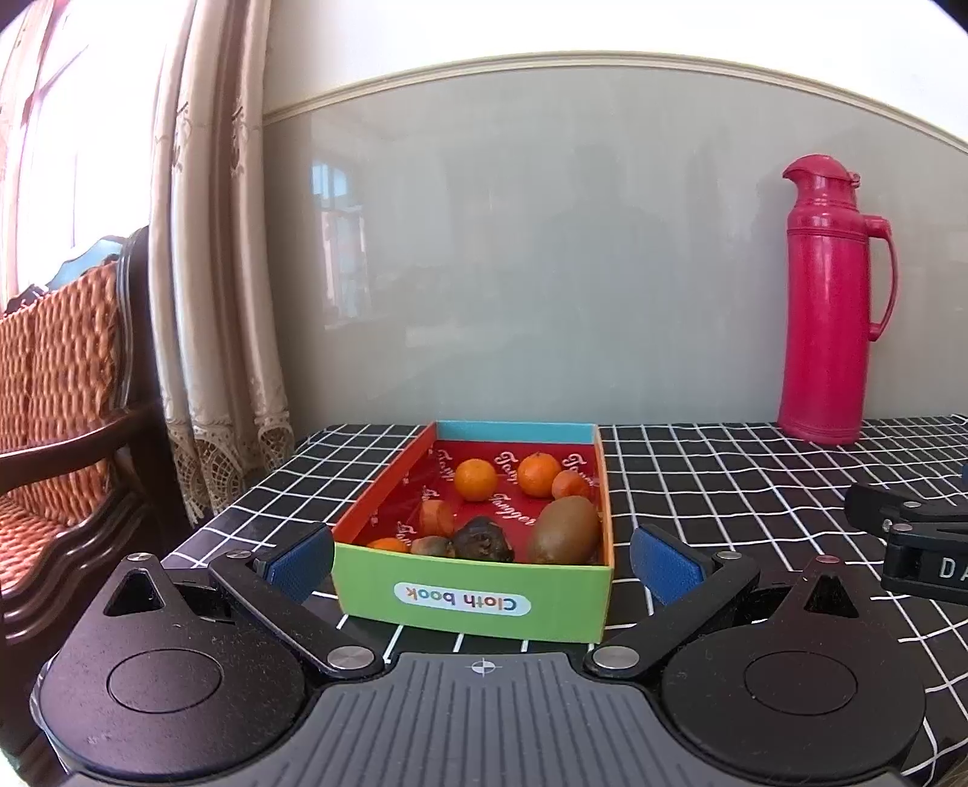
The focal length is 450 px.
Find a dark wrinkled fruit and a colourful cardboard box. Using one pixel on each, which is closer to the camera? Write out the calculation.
Dark wrinkled fruit: at (482, 538), depth ≈ 30.3 cm
Colourful cardboard box: at (472, 599), depth ≈ 23.8 cm
Depths: 23.8 < 30.3
Closer: colourful cardboard box
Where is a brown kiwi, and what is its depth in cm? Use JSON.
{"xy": [564, 530], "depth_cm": 28.7}
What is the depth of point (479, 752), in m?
0.043
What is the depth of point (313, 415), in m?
0.736
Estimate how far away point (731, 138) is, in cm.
49.2
